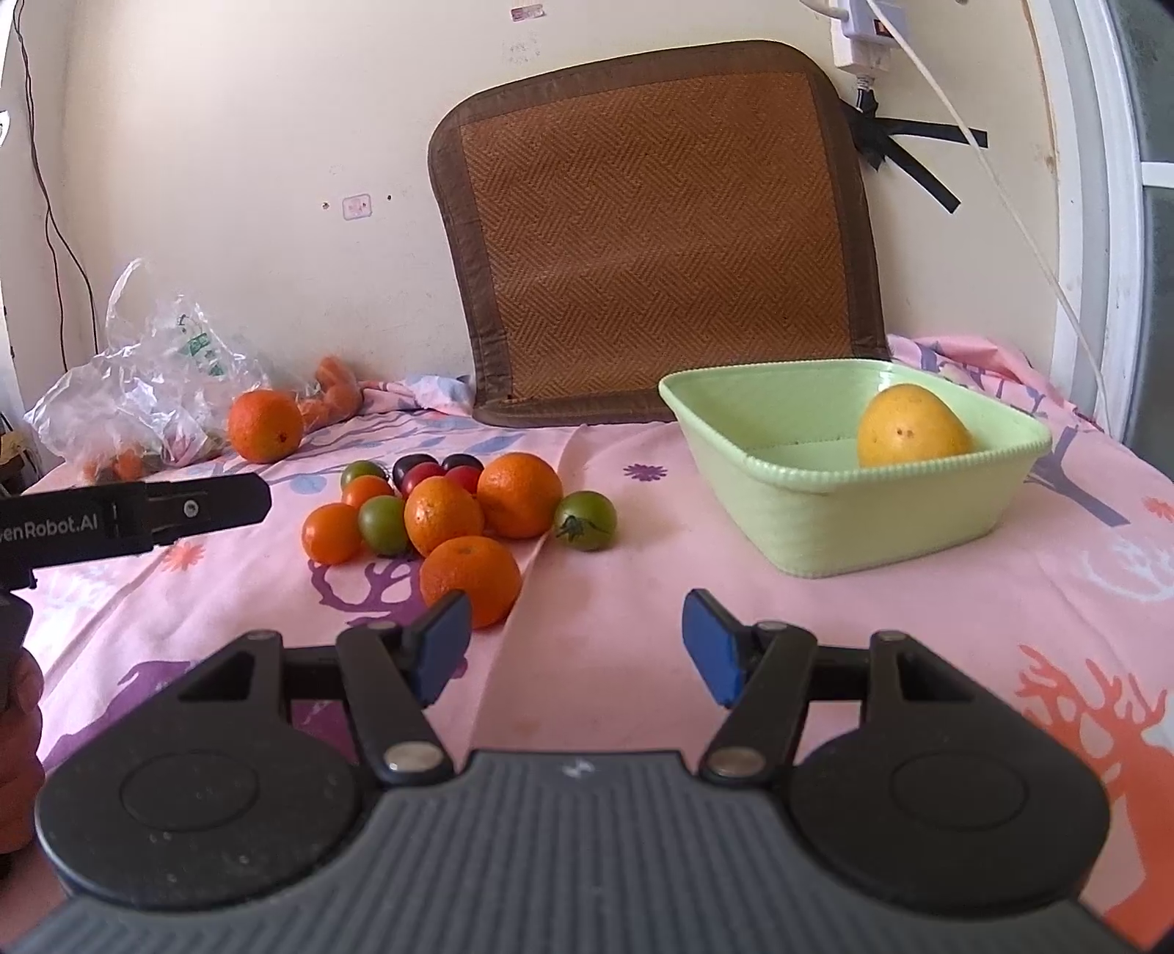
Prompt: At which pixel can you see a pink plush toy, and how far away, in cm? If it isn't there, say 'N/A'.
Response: N/A

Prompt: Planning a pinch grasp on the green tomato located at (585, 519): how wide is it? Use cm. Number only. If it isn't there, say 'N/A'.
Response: 2.8

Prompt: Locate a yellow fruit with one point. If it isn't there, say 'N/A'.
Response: (912, 428)

